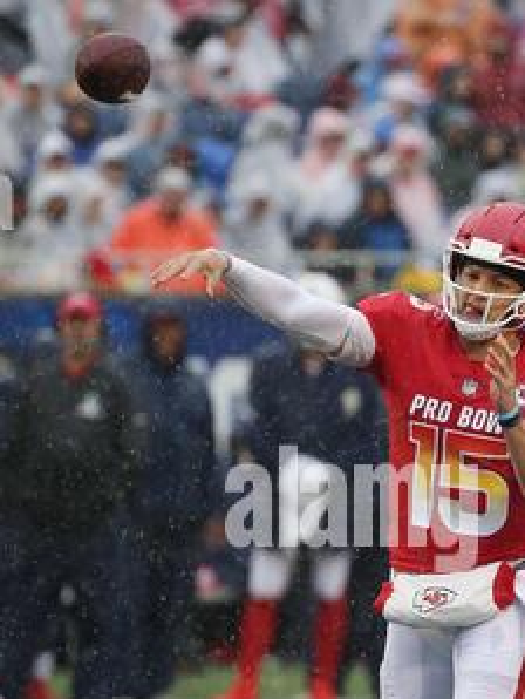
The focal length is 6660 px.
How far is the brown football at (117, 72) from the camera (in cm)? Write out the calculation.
Opposite edges: (74, 67), (151, 67)
Actual span ≈ 20.2 cm
Span in pixels = 151 - 74 = 77 px
Depth = focal length · actual span / span in pixels = 6660 · 20.2 / 77 = 1747.2 cm
